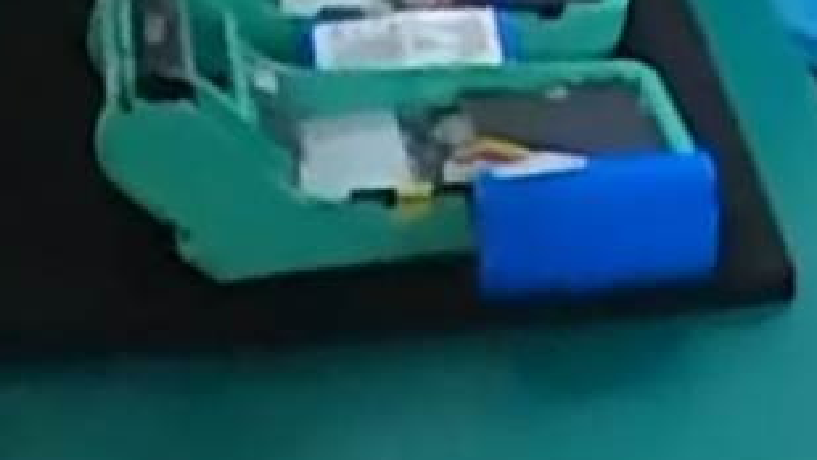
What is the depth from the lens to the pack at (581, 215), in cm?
57.1
